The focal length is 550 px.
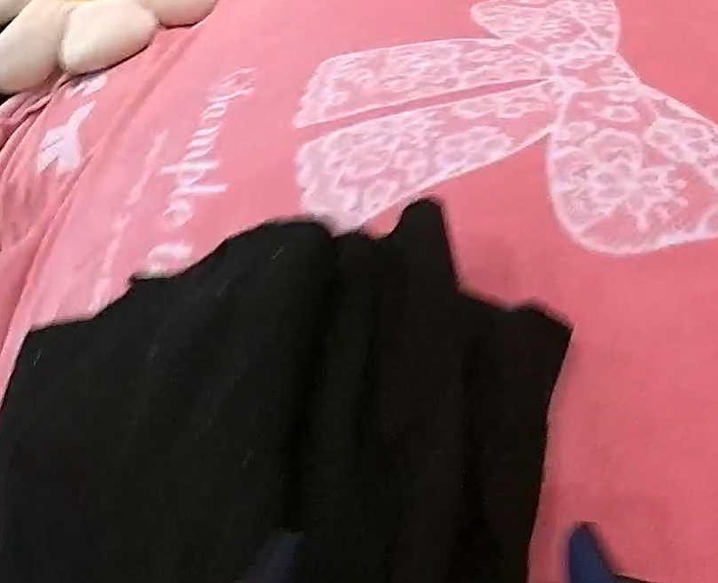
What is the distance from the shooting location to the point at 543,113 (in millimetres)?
249

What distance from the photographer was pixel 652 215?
189 mm

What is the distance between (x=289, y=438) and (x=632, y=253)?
0.136 metres

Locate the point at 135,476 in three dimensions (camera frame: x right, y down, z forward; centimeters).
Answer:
(-6.9, 5.3, 15.0)

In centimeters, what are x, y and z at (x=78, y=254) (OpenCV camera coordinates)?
(-20.6, -3.5, 36.5)

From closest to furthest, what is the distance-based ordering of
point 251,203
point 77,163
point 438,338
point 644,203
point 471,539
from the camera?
point 471,539 < point 438,338 < point 644,203 < point 251,203 < point 77,163

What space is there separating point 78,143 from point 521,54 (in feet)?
1.783

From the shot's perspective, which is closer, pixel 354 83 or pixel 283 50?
pixel 354 83

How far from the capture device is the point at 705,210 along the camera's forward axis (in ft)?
0.601

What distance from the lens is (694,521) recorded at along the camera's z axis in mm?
124

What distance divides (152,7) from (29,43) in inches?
8.06

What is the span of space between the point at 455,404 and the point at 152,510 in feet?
0.303

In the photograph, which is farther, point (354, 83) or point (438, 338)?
point (354, 83)

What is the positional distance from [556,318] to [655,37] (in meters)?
0.241

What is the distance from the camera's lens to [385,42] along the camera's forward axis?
356mm

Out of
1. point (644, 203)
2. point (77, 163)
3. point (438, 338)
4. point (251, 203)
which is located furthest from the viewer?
point (77, 163)

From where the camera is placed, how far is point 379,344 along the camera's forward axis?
0.160 meters

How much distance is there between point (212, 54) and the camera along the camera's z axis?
1.731 feet

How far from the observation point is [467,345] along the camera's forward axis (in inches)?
6.24

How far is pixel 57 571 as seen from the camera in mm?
142

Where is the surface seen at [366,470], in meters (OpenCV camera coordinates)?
(0.001, 0.046, 0.138)

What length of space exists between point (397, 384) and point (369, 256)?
0.152 ft

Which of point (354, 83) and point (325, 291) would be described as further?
point (354, 83)
